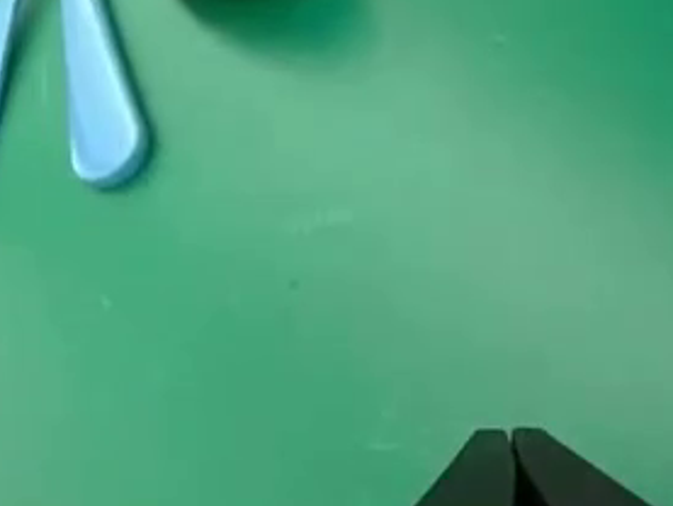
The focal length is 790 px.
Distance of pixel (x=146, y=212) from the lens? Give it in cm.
20.8 centimeters or so.
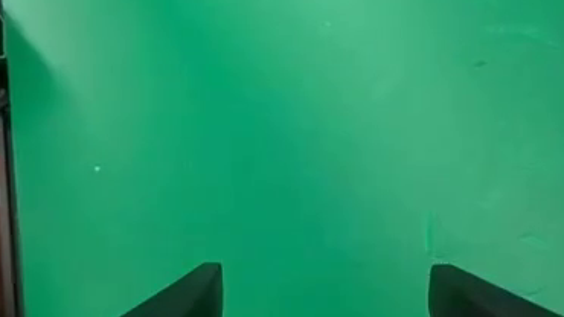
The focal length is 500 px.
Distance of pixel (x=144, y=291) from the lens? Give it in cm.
20.0 centimeters or so.
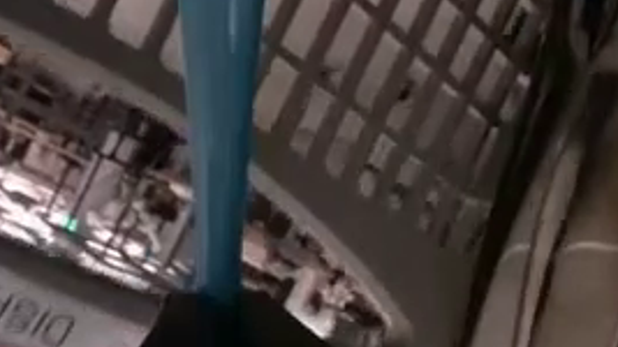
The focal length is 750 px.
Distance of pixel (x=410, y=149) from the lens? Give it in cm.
17.6 centimeters or so.
